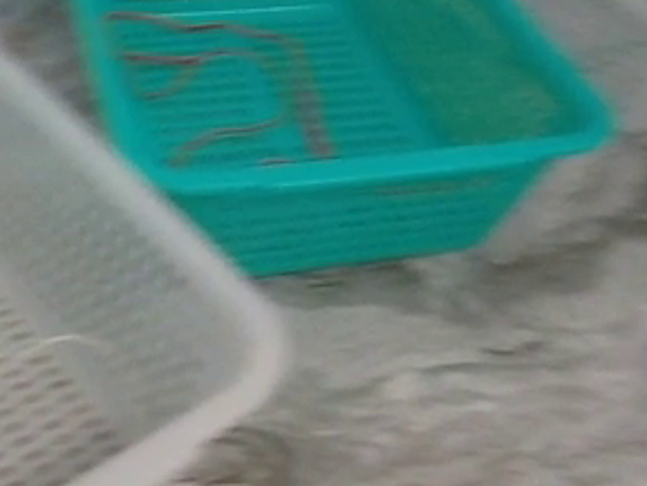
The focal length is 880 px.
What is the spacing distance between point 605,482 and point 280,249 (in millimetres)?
204

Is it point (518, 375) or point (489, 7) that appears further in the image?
point (489, 7)

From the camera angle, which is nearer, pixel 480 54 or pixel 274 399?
pixel 274 399

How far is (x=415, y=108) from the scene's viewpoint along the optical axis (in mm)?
635

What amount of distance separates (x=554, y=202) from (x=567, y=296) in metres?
0.09

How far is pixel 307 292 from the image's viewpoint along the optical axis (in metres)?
0.50

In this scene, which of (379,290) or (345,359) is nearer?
(345,359)

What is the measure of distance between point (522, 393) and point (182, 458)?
23.7cm

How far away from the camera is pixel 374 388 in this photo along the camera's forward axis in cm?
45.9

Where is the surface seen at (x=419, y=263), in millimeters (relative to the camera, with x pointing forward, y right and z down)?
(533, 57, 13)

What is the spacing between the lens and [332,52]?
0.68m

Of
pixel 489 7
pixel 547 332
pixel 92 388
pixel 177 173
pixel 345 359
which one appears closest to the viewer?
pixel 177 173

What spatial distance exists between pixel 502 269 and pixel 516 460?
0.14m

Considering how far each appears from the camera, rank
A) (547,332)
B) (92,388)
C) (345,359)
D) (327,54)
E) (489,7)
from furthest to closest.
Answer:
(327,54)
(489,7)
(547,332)
(345,359)
(92,388)

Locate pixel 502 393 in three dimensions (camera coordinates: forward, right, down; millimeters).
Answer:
(470, 95, 80)

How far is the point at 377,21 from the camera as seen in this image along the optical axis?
0.69 meters

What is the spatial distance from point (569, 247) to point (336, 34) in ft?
0.84

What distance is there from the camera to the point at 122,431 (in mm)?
407

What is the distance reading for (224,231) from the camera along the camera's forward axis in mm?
444

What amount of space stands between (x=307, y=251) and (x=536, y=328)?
138mm

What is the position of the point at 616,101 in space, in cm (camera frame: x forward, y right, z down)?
(64.4, 20.3, -9.6)

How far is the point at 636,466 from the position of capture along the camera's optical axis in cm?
44.8

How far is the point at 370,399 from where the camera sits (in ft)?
1.48
